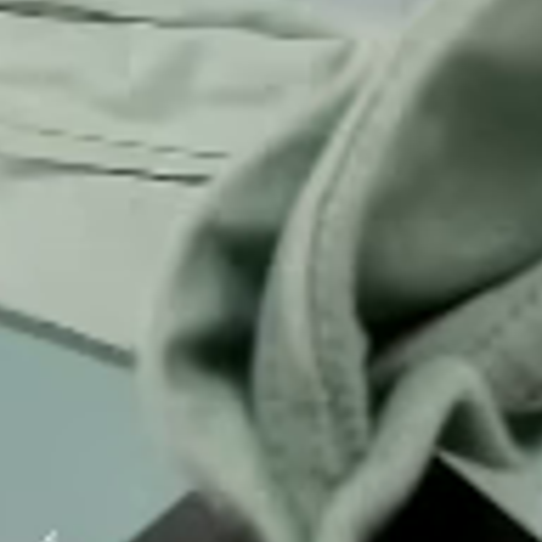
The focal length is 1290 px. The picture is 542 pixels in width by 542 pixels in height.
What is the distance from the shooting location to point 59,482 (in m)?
0.531

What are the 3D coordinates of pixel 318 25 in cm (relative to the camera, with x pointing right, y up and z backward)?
(1.6, 8.4, -43.7)

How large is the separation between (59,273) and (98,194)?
0.039 metres

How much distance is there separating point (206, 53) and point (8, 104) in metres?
0.104

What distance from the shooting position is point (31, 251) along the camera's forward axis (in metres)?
0.526

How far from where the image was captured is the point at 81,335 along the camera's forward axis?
1.695 feet

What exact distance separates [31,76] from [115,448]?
0.152 meters

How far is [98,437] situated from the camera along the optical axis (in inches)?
20.37

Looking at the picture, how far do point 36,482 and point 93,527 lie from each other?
0.034 meters

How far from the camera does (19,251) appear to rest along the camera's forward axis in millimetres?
530

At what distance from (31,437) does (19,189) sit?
10.2cm

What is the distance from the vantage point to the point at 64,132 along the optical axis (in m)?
0.510

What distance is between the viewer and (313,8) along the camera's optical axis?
17.20 inches

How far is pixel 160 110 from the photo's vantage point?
48.2cm

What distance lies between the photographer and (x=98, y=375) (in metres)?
0.516

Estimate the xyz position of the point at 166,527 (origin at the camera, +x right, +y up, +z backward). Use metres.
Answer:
(-0.012, -0.029, -0.150)

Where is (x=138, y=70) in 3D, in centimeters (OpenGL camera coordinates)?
(-5.0, 7.5, -48.5)
